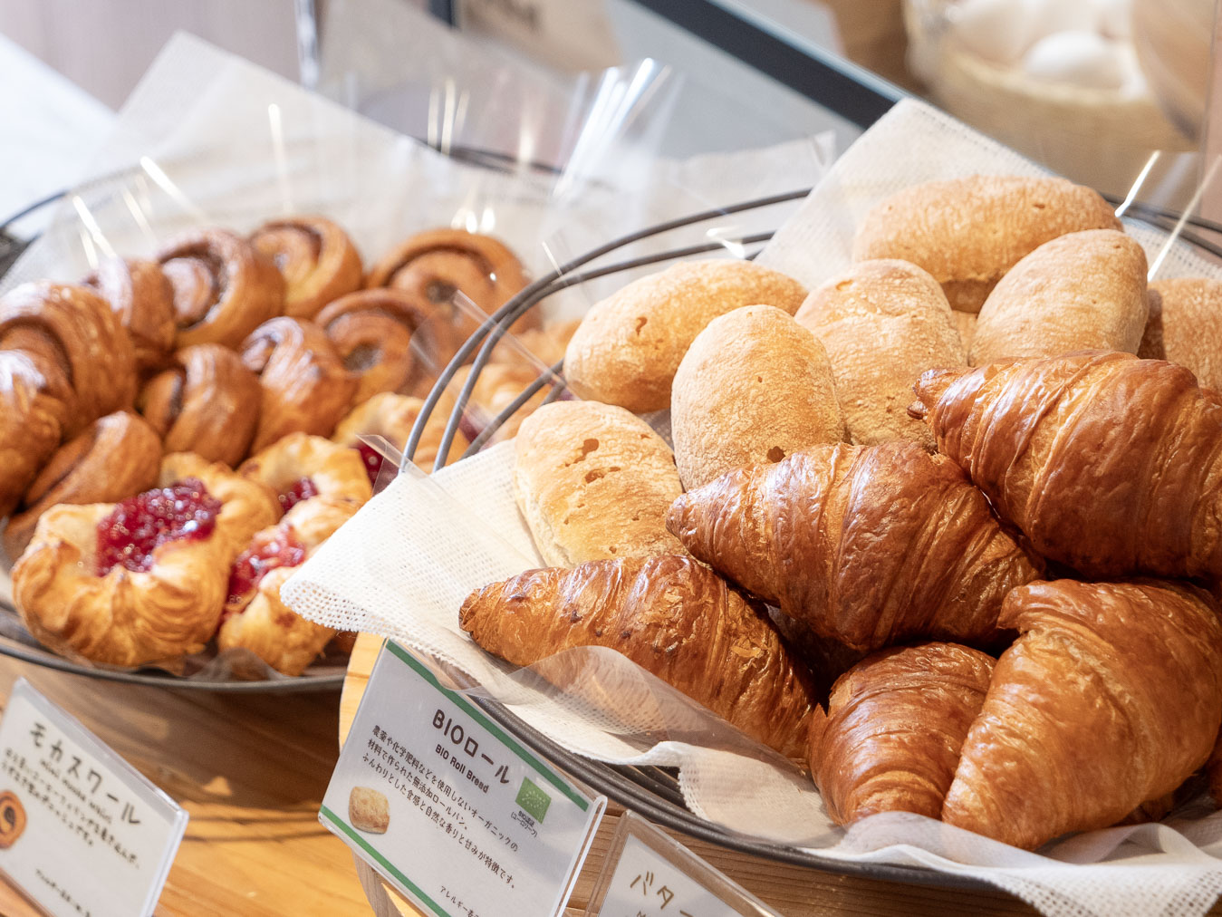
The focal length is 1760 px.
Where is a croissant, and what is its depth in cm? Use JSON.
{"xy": [1115, 466], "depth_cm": 44.8}
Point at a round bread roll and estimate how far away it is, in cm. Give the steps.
Position in the image: (978, 227)
Opposite edges: (854, 246), (1111, 207)
Size in pixels = √((1111 − 854)² + (246 − 207)²) = 260 px
Physical size ≈ 8.8 cm
Distance = focal length × physical size ÷ size in pixels = 1760 × 8.8 ÷ 260 = 59.6 cm
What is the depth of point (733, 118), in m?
0.762
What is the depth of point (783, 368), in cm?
52.4
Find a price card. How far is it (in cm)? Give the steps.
Position in the image: (665, 880)
Opposite edges: (604, 862), (777, 912)
Size in pixels = √((777 − 604)² + (912 − 862)²) = 180 px
Physical size ≈ 4.7 cm
Distance = focal length × physical size ÷ size in pixels = 1760 × 4.7 ÷ 180 = 46.0 cm
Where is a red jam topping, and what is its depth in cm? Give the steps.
Position in the image: (155, 524)
Opposite edges: (96, 558), (210, 497)
Size in pixels = √((210 − 96)² + (558 − 497)²) = 129 px
Physical size ≈ 5.3 cm
Distance = focal length × physical size ÷ size in pixels = 1760 × 5.3 ÷ 129 = 72.3 cm
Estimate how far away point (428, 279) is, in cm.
87.9
